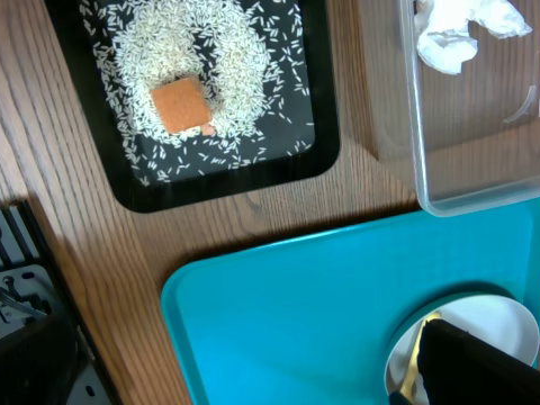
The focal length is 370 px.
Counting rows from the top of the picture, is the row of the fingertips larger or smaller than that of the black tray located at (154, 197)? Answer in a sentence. The row number is larger for the fingertips.
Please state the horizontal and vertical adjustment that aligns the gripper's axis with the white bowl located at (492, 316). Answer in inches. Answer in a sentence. In the end effector's frame, pointing the fingers straight at the white bowl located at (492, 316) calls for a shift of 11.0in right and 8.9in down.
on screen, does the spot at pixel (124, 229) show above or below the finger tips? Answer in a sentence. In the photo, the spot at pixel (124, 229) is above the finger tips.
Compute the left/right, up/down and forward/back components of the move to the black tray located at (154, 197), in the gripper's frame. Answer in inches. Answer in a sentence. The hand-frame displacement from the fingertips to the black tray located at (154, 197) is 3.2in left, 2.6in down and 8.8in forward.
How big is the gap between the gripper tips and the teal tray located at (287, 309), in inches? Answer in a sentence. Right now, the teal tray located at (287, 309) is 12.3in from the gripper tips.
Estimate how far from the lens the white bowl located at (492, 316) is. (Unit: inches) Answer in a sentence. From where the picture was taken, the white bowl located at (492, 316) is about 16.3in away.
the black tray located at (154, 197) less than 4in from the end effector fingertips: no
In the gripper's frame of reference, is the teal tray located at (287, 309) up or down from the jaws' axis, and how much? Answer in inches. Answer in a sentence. The up/down offset of the teal tray located at (287, 309) from the tool axis, in the tool frame, is 8.0in down.
